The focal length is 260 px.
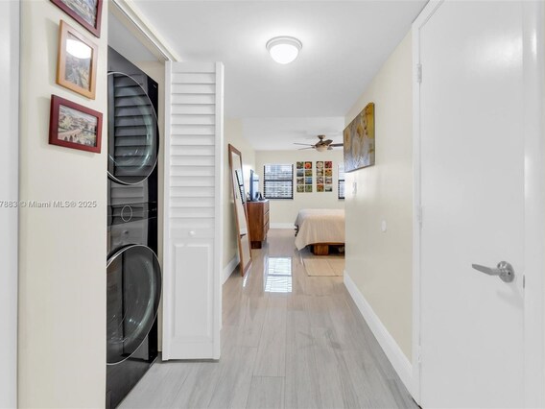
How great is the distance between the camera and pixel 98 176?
43.7 inches

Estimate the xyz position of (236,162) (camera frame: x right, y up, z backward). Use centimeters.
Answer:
(-57, 67, -415)

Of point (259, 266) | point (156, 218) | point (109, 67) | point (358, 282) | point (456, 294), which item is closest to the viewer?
point (456, 294)

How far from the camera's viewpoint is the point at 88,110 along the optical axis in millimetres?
1017

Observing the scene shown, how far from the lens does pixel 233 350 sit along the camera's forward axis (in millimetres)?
1938

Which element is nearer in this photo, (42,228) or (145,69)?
(42,228)

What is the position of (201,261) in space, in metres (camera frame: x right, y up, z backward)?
(-0.49, -0.40, -1.83)

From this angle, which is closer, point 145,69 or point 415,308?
point 415,308

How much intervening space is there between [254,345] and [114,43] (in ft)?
7.50

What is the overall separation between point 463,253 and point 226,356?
5.41 ft

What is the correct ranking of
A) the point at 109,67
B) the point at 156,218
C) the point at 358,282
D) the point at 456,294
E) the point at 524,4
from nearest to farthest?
the point at 524,4 < the point at 456,294 < the point at 109,67 < the point at 156,218 < the point at 358,282

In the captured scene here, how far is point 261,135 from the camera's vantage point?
19.0 feet

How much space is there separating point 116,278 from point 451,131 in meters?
1.78

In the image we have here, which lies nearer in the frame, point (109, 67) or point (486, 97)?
point (486, 97)

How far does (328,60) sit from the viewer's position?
190 cm

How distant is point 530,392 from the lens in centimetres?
71

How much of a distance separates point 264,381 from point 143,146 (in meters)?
1.63

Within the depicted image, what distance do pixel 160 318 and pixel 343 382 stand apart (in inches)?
50.3

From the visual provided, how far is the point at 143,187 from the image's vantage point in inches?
64.1

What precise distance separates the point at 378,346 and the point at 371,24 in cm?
218

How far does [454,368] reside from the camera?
3.61 feet

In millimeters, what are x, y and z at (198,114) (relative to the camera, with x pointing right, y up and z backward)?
(-516, 627, -1827)

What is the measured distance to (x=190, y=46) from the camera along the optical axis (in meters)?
1.78
